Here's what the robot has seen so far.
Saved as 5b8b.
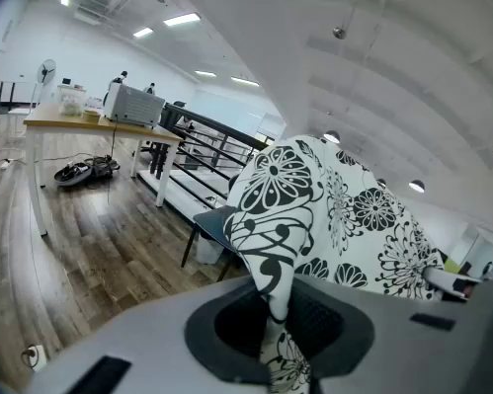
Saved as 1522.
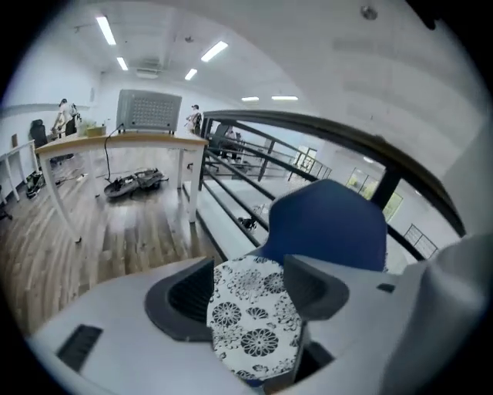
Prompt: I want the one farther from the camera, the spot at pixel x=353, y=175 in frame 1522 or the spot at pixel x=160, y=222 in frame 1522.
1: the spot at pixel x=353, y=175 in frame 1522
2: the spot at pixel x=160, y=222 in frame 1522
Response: 1

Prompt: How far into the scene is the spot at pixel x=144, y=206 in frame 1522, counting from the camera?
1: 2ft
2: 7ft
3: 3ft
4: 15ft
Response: 3

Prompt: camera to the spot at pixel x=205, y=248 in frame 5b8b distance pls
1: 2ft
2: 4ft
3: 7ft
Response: 2

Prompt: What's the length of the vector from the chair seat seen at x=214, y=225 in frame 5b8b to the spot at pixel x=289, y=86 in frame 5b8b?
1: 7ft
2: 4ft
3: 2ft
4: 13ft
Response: 4

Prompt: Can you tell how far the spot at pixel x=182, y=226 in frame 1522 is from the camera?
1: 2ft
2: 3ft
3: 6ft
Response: 2

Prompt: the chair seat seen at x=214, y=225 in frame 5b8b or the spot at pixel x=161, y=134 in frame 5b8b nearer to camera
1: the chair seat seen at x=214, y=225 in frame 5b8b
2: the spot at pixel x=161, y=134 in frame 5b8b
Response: 1

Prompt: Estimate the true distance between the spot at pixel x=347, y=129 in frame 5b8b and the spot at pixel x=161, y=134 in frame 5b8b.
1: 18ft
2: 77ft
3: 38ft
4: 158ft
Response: 1

